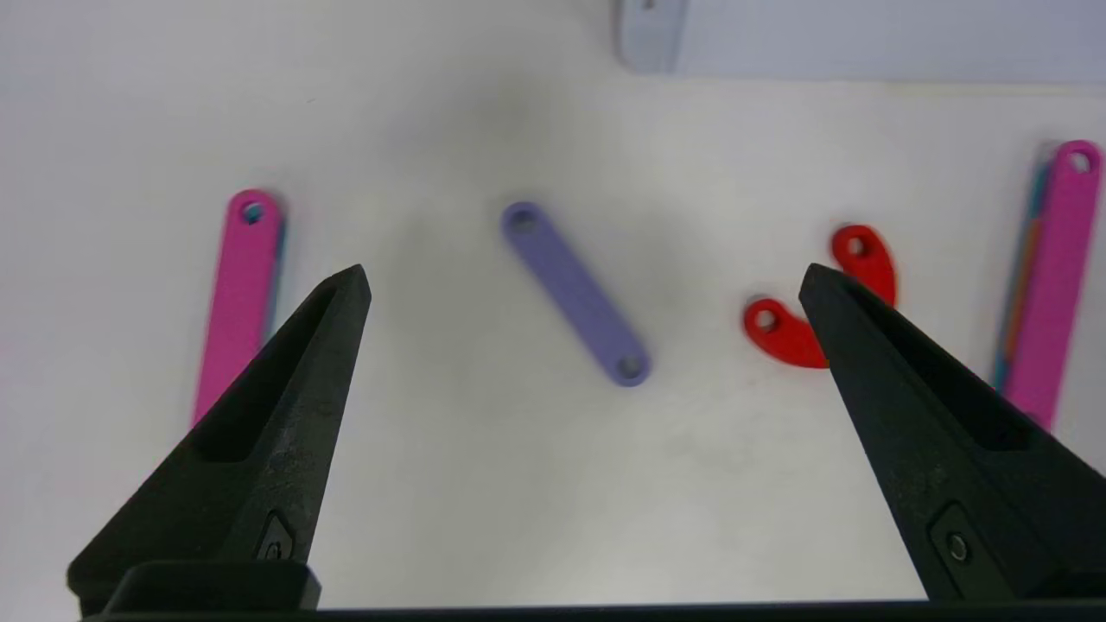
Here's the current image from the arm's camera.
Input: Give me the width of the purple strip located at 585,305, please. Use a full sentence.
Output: From the image, the width of the purple strip located at 585,305 is estimated at 0.017 meters.
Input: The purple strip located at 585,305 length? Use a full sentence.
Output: From one end to the other, the purple strip located at 585,305 is roughly 0.089 meters.
